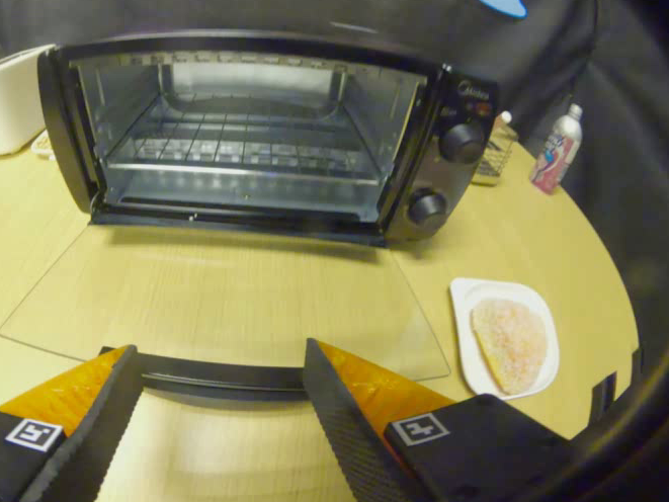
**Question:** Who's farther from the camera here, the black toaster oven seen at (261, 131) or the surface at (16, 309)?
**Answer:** black toaster oven seen at (261, 131)

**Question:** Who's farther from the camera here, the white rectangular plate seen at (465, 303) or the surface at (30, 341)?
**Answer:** white rectangular plate seen at (465, 303)

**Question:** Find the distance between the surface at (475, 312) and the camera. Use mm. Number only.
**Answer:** 295

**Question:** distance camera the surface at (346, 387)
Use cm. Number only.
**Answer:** 11

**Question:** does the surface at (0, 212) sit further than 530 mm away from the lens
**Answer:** no

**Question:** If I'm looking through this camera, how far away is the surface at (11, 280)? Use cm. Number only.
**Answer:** 20

